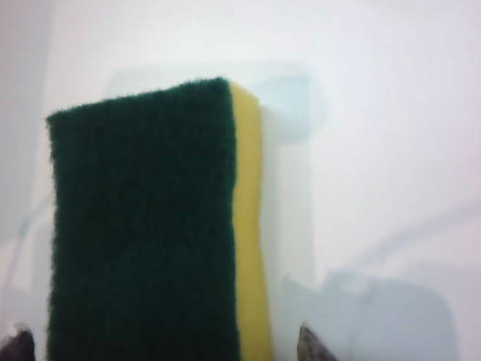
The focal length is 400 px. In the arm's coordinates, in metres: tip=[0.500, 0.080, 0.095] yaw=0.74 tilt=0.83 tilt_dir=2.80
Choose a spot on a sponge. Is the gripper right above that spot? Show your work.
Sponge: pixel (158, 296)
Going straight down, the gripper lands at: (204, 318)
Gap right in the picture ≈ -0.016 m
Gap up in the picture ≈ 0.005 m
Picture right, in the arm's axes = (cos(yaw), sin(yaw)) = (cos(0.74), sin(0.74)) = (0.738, 0.674)
Picture up, in the arm's axes = (-sin(yaw), cos(yaw)) = (-0.674, 0.738)
Move = gap right × picture right + gap up × picture up = -0.016 × (0.738, 0.674) + 0.005 × (-0.674, 0.738) = (-0.015, -0.007) m
Goal = tip + move = (0.500, 0.080) + (-0.015, -0.007) = (0.485, 0.073) m
Length of the move = √((-0.015)² + (-0.007)²) = 0.017 m
Lined up (within 0.02 m)? 0.017 < 0.02, so yes
